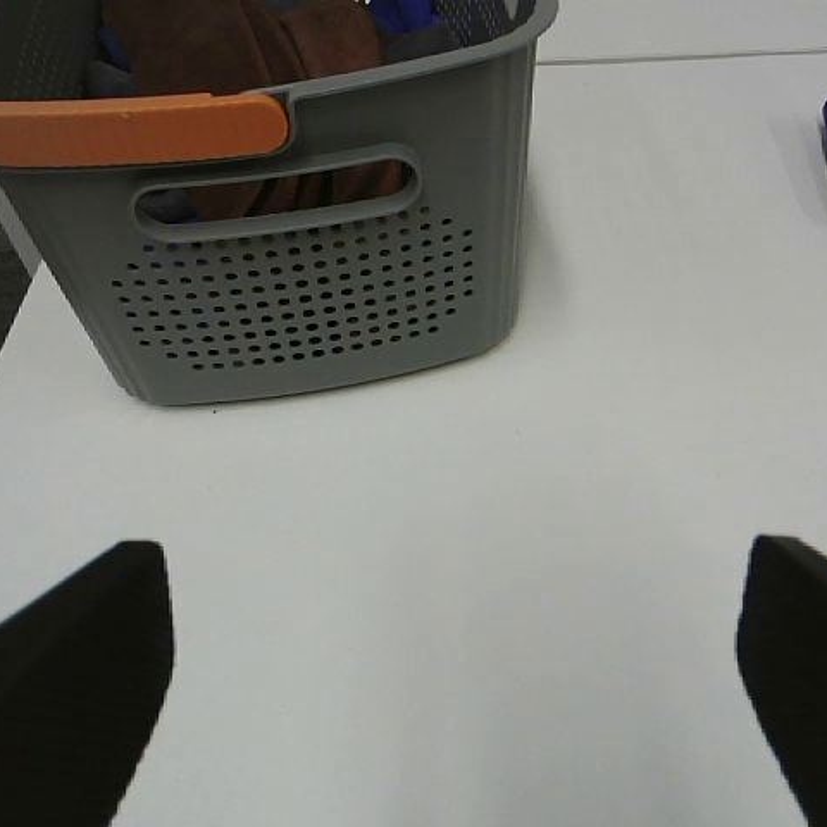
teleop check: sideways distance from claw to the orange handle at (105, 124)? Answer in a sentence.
My estimate is 0.120 m to the left.
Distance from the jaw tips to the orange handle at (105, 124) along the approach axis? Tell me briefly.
Something like 0.213 m.
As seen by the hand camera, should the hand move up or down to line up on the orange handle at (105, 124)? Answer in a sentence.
The gripper should go up.
